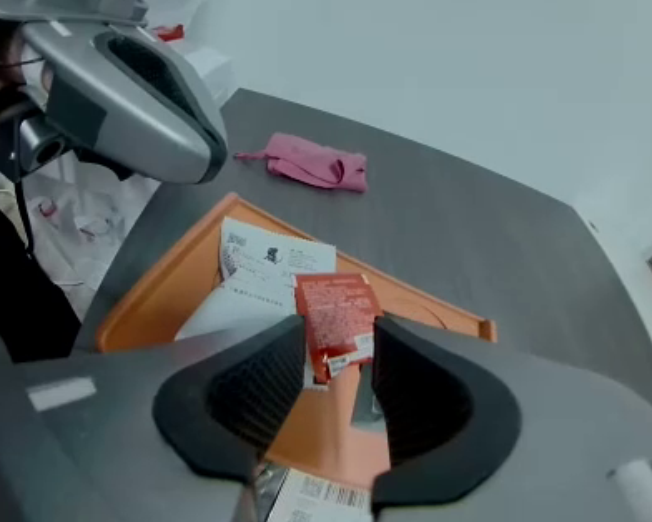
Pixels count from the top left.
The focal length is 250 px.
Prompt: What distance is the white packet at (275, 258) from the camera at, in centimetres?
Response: Around 16.9cm.

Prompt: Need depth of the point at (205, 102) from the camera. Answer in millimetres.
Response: Around 105mm.

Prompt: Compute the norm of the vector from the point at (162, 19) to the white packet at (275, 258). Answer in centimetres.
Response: Somewhere around 30.7cm.

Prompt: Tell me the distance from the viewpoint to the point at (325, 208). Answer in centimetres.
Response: That's 31.7cm.

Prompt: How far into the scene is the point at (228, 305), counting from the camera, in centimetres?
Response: 13.2cm, roughly.

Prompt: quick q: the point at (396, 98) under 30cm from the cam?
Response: no

